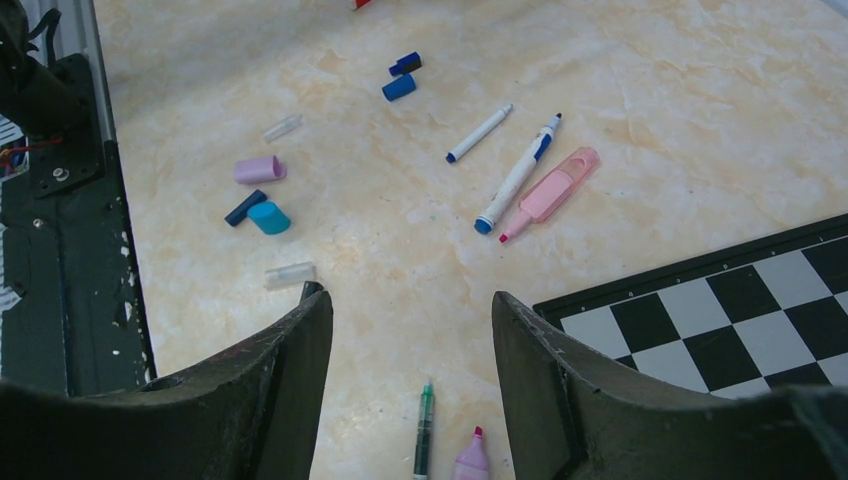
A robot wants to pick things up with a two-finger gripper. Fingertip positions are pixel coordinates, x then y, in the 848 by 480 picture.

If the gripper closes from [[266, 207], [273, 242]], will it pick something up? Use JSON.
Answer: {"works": true}

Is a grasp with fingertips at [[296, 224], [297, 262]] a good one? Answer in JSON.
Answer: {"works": false, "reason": "finger_hits_object"}

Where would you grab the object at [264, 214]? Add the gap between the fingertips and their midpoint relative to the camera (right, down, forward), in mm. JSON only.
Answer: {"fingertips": [[248, 225], [297, 224]], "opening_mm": 46, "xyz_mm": [-133, -16, 381]}

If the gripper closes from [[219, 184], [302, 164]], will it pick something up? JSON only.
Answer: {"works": true}

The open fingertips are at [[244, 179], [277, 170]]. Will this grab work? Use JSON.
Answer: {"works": false, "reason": "too_narrow"}

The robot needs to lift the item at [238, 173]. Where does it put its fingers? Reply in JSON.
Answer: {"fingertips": [[220, 185], [301, 165]]}

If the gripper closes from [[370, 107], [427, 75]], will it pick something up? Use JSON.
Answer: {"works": true}

